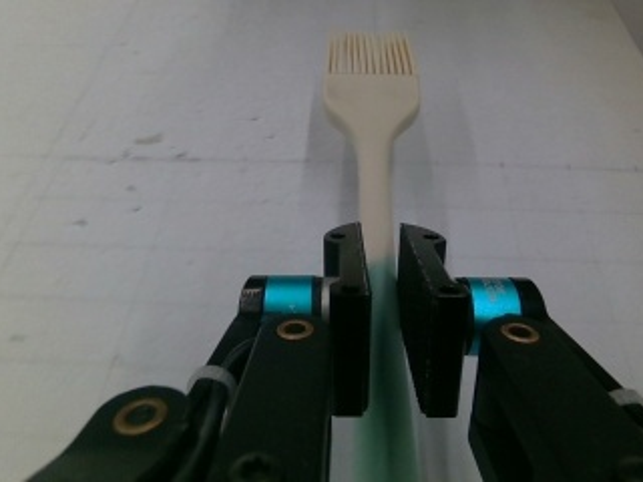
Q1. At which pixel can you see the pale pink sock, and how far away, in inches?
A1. Not visible.

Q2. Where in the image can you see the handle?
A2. (374,205)

